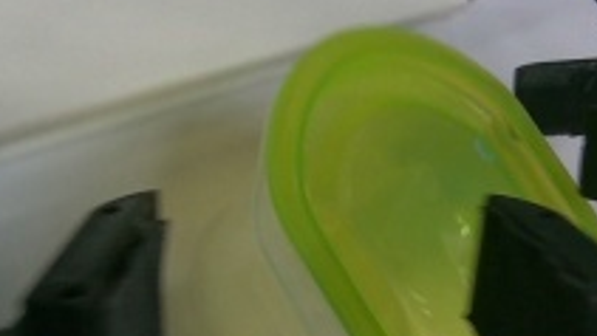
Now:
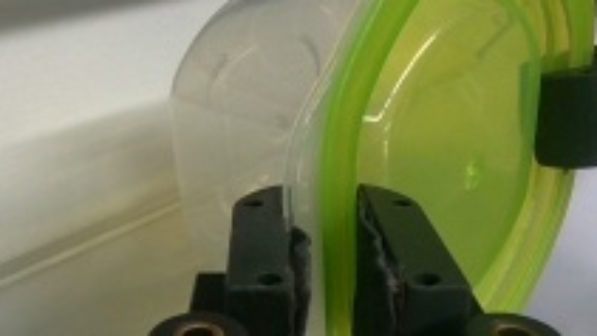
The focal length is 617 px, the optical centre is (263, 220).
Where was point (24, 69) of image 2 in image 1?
out of view
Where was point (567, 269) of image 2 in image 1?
hidden
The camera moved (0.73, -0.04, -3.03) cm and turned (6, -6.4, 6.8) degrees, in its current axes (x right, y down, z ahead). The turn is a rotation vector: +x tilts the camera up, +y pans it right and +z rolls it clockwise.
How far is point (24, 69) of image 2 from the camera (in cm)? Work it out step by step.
In image 1: out of view, so can't triangulate
Estimated depth ~ 20.0 cm
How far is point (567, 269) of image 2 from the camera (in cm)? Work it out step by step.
In image 1: hidden, so can't triangulate
Estimated depth ~ 27.2 cm
